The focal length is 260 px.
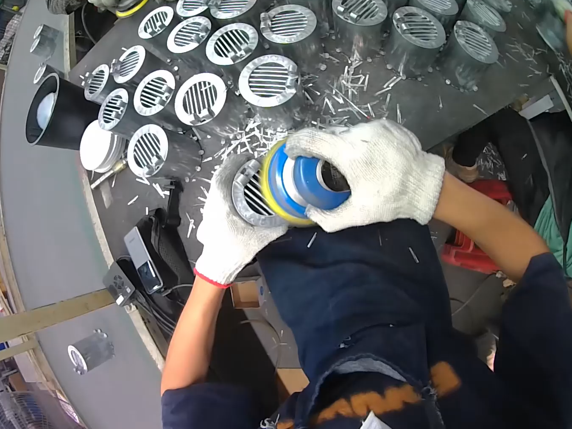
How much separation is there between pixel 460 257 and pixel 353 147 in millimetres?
1069

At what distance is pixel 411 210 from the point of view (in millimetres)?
237

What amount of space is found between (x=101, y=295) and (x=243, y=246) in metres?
0.369

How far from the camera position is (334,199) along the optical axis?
0.832 ft

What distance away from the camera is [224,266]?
1.141 feet

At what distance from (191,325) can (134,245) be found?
0.708ft

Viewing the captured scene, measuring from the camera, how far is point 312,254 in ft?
1.845

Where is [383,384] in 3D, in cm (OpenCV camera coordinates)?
(12.6, 20.2, 25.0)

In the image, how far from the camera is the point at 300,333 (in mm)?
526

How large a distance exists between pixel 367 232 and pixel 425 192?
320 mm

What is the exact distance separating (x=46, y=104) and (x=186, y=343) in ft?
2.243

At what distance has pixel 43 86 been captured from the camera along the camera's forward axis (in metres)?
0.376

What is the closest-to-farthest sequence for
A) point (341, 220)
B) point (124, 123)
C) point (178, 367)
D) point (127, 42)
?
point (341, 220)
point (178, 367)
point (124, 123)
point (127, 42)

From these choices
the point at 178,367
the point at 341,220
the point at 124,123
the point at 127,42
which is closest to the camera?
the point at 341,220

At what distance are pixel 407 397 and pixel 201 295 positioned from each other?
0.303 meters

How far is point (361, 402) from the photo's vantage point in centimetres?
23.4

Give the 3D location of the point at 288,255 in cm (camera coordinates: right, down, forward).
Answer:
(0.7, 9.2, 58.8)

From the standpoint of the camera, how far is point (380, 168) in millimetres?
225

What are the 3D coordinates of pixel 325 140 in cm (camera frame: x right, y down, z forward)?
(3.6, -6.6, 22.5)

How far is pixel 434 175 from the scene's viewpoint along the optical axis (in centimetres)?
22.4

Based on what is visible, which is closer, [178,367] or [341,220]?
[341,220]
